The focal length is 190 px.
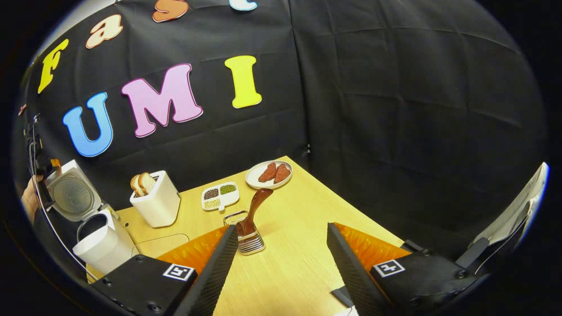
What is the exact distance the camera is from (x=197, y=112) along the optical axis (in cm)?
78.6

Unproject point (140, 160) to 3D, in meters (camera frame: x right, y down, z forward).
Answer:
(-0.704, 0.026, 0.708)

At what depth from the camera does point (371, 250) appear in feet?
0.30

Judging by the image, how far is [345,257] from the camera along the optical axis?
96 millimetres

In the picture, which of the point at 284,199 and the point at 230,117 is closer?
the point at 284,199

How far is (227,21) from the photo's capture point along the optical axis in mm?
667

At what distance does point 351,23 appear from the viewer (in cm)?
56.4

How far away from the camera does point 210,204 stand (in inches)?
25.15

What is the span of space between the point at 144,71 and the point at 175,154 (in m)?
0.50

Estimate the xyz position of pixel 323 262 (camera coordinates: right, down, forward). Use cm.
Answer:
(10.1, 28.6, 36.2)

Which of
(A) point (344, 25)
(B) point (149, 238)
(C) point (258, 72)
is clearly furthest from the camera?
(C) point (258, 72)

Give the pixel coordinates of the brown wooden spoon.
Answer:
(255,211)

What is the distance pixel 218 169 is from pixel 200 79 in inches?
21.15

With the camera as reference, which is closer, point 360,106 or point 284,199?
point 284,199

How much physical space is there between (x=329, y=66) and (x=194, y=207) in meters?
0.97

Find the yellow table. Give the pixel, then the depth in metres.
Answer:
[284, 278], 0.336 metres

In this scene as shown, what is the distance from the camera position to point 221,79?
786 mm

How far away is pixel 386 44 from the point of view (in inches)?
20.03

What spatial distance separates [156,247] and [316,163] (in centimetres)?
103.7

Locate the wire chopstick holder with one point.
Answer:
[248, 242]
